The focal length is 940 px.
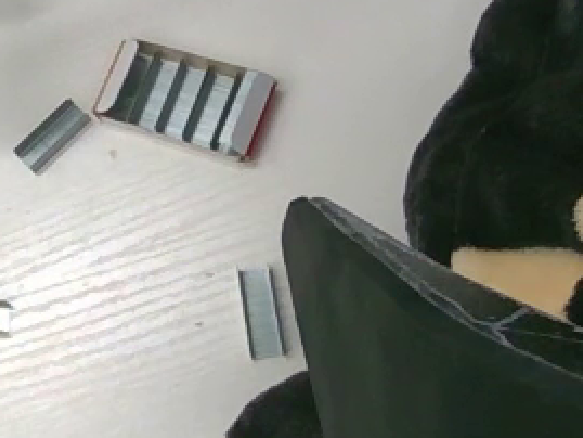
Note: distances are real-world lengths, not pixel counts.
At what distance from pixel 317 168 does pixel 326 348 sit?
0.900 feet

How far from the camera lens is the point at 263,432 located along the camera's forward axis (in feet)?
1.053

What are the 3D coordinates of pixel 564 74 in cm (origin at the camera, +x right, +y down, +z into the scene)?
(8.1, -4.5, 31.3)

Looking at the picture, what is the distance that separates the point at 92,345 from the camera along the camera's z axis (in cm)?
38.6

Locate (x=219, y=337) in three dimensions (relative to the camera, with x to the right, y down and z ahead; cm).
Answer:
(-3.0, 4.7, 38.7)

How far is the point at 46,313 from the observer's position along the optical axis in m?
0.391

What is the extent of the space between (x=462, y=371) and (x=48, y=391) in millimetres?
313

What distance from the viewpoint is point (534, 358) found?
93 millimetres

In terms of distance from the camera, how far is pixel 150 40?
0.430 meters

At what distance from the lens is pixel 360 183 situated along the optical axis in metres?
0.405

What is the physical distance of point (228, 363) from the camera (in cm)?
38.4

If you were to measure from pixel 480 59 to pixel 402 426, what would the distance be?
29.1 centimetres

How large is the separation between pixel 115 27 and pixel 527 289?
23.3cm

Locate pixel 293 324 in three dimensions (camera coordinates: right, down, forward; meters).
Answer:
(-0.001, 0.041, 0.388)

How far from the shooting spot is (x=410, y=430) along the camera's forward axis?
4.25 inches

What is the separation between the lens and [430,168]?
0.349 metres
